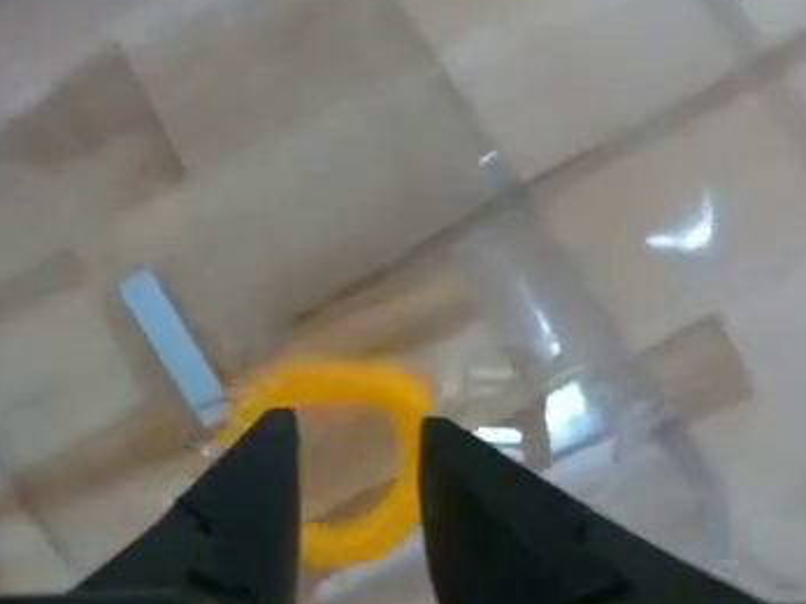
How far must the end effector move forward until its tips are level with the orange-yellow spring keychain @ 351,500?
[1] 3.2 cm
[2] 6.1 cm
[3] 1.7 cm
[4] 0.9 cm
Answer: 2
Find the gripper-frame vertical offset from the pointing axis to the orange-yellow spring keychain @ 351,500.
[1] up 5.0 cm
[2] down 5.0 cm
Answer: 2
